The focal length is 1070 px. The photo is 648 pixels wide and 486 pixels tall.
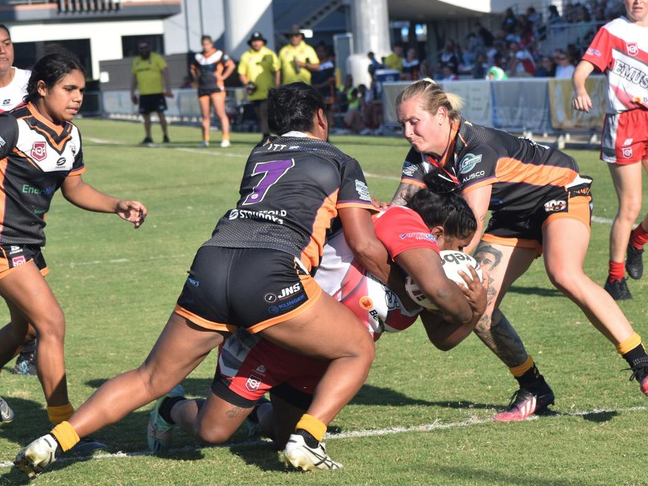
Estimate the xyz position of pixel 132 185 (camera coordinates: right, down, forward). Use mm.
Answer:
(-2937, -880, 16458)

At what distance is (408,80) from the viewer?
27423 millimetres

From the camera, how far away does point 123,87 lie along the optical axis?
5083cm

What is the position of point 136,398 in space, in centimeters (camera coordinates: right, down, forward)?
(-80, 66, 455)

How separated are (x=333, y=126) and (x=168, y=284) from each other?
18870 mm

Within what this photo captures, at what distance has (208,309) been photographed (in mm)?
4397

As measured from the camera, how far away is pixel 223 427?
471cm

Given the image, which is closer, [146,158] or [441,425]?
[441,425]

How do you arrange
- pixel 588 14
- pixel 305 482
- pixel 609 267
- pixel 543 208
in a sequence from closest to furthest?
pixel 305 482
pixel 543 208
pixel 609 267
pixel 588 14

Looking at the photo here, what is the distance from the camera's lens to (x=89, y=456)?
494cm

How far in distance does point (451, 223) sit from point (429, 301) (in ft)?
1.30

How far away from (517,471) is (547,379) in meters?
1.59

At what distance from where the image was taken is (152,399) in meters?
4.60

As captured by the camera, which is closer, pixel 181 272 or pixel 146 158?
pixel 181 272

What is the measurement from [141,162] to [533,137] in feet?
24.6

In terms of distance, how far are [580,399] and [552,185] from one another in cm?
110

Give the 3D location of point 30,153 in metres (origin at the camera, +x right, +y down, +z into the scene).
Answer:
(-1.38, -0.42, 5.04)

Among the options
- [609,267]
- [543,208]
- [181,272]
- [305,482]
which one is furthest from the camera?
[181,272]

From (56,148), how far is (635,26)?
186 inches

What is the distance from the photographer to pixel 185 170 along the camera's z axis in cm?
1796

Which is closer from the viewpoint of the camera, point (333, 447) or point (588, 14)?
point (333, 447)

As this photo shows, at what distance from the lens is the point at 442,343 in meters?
4.96

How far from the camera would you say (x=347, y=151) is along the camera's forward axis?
20.1 metres
